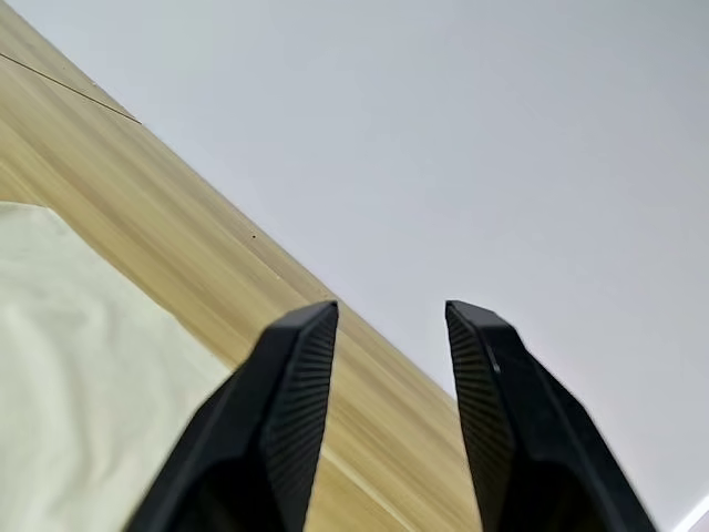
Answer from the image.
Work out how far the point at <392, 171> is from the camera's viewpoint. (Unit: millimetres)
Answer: The z-distance from the camera to the point at <392, 171> is 591 millimetres.
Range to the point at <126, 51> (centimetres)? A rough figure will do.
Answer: The range from the camera to the point at <126, 51> is 62 centimetres.
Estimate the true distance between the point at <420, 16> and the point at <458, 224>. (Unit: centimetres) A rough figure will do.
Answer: Measured in 3D, the distance from the point at <420, 16> to the point at <458, 224> is 35 centimetres.
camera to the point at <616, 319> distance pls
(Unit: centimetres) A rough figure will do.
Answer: Along the camera's viewing axis, the point at <616, 319> is 58 centimetres out.
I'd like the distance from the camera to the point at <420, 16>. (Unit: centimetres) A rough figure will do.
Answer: The depth of the point at <420, 16> is 56 centimetres.
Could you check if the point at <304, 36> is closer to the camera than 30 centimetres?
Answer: Nope
